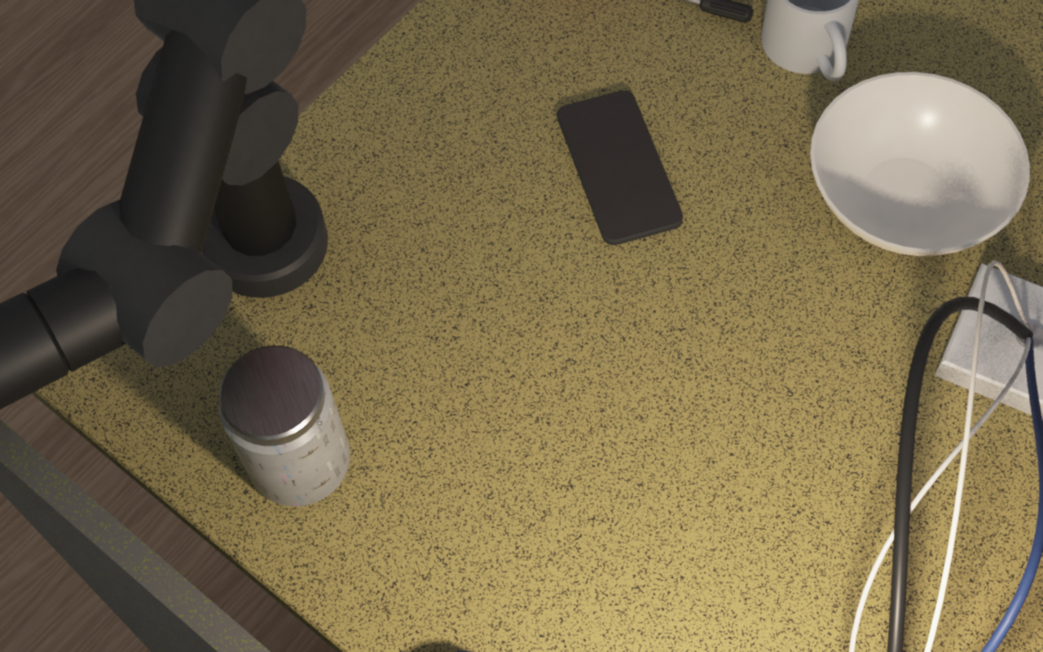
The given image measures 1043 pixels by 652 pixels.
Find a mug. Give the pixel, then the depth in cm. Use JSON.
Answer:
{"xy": [809, 35], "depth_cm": 126.2}

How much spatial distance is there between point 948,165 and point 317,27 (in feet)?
4.67

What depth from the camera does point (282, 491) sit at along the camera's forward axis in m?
1.10

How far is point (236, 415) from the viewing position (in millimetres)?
1030

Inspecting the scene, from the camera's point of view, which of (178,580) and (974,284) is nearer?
(178,580)

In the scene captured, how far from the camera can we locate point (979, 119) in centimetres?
123.3

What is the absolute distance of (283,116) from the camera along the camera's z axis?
1.06 meters

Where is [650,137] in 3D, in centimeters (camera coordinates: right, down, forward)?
(11.1, -16.2, 127.4)

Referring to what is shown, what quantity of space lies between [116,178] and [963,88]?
1.47 meters

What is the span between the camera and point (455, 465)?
1.15m

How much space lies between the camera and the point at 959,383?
1.16m

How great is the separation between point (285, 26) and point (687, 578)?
1.610ft

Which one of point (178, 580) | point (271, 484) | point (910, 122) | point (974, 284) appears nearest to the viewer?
point (178, 580)

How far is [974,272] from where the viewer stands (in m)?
1.21

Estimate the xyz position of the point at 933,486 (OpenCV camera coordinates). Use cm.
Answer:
(31.3, 12.2, 112.7)

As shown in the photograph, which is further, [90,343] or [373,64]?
[373,64]

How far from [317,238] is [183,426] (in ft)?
0.61

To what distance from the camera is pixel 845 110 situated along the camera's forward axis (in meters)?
1.24

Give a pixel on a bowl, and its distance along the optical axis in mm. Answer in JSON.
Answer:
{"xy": [919, 163], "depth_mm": 1257}
